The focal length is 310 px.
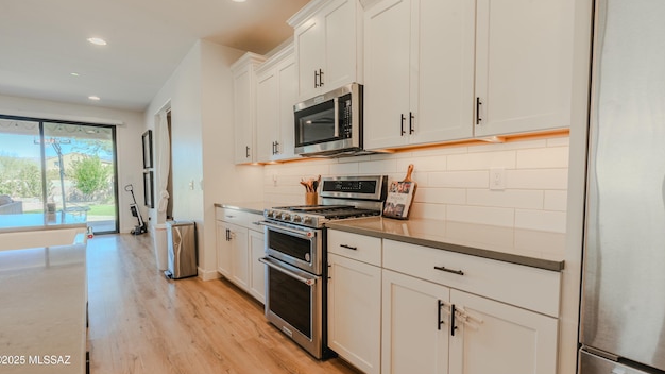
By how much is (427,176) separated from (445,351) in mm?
1046

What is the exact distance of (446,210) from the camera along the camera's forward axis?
6.28 ft

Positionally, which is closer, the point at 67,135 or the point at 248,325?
the point at 248,325

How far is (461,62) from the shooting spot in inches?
60.7

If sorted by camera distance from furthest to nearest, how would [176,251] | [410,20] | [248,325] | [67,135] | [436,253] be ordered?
[67,135] → [176,251] → [248,325] → [410,20] → [436,253]

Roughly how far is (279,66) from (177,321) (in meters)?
2.44

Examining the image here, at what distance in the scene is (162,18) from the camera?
300 cm

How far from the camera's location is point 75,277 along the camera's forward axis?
2.31 ft

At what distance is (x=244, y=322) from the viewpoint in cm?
253

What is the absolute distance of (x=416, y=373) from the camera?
144cm

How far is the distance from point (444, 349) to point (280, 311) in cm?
132

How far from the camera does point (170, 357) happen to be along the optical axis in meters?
2.05

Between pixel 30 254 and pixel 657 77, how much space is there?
180cm

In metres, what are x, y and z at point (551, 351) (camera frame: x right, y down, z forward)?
(0.72, 0.54, 1.01)

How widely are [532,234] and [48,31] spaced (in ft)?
15.4

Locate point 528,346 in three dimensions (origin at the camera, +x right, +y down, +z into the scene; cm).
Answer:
(68, 56, 108)

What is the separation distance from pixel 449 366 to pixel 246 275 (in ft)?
6.91

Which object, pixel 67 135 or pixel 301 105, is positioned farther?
pixel 67 135

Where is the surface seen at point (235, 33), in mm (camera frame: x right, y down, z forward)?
(-1053, -1664, 3332)

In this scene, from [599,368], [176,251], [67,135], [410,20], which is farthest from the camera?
[67,135]

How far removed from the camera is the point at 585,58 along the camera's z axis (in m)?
0.89

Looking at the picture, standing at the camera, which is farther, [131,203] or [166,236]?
[131,203]

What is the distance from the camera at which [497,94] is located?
1416mm
